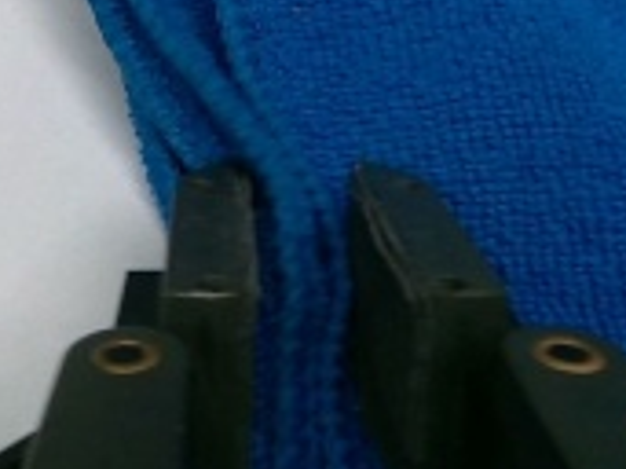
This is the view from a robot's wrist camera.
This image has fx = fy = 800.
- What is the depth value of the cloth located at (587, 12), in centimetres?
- 12.1 centimetres
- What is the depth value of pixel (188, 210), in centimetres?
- 8.4 centimetres
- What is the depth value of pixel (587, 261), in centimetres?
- 10.2 centimetres
